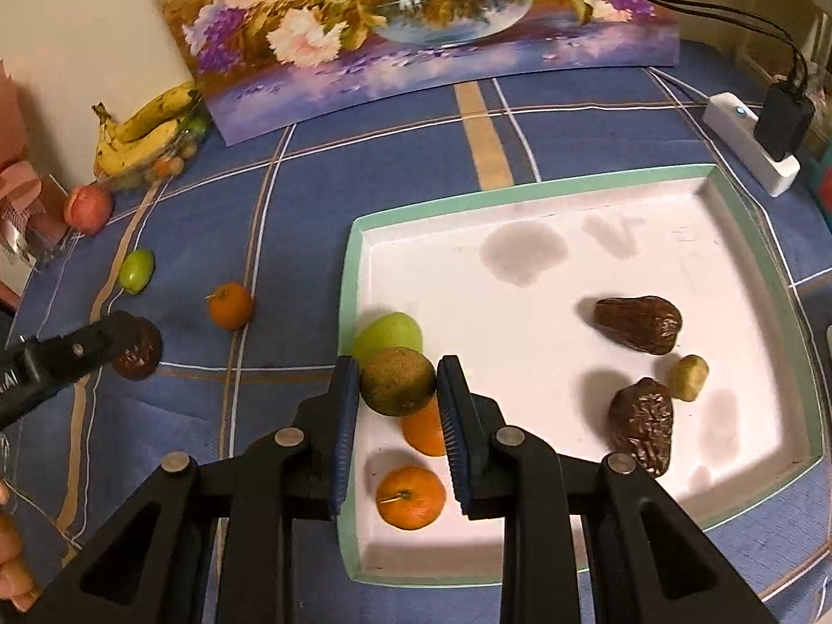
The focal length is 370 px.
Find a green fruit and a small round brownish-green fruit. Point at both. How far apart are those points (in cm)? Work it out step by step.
Green fruit: pixel (136, 271), depth ≈ 32.2 cm
Small round brownish-green fruit: pixel (400, 375), depth ≈ 11.9 cm
Offset across the image ≈ 27.2 cm
Depth offset = 32.2 − 11.9 = 20.3 cm
Straight-line distance = √(offset across the image² + depth offset²) = √(27.2² + 20.3²) = 33.9 cm
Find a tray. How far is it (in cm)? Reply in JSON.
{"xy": [502, 276], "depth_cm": 23.7}
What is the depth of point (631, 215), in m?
0.232
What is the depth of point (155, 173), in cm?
44.1
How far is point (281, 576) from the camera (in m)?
0.042
